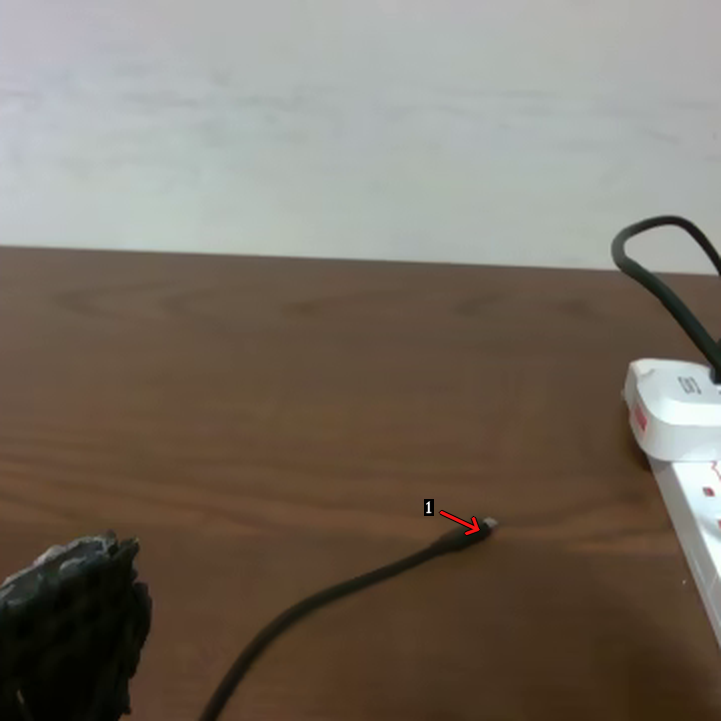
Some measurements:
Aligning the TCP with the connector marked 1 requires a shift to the right.
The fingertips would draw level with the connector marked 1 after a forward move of 181 millimetres.
